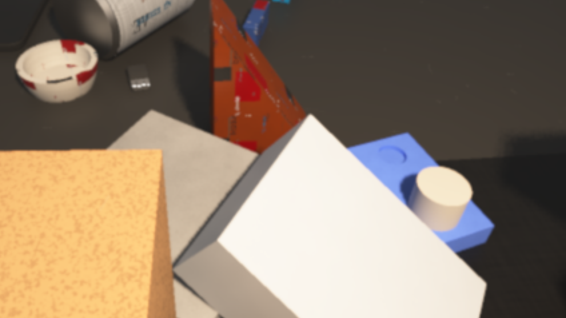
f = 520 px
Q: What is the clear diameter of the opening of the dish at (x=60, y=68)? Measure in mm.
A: 51 mm
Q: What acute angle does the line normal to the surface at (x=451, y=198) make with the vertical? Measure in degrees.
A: 1°
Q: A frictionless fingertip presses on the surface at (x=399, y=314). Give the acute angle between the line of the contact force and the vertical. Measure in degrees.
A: 32°
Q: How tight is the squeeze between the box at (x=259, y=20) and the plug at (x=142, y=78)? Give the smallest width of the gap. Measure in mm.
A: 87 mm
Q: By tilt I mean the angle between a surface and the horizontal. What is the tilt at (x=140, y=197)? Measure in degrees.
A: 0°
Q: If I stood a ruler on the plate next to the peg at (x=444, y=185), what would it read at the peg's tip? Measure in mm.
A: 22 mm
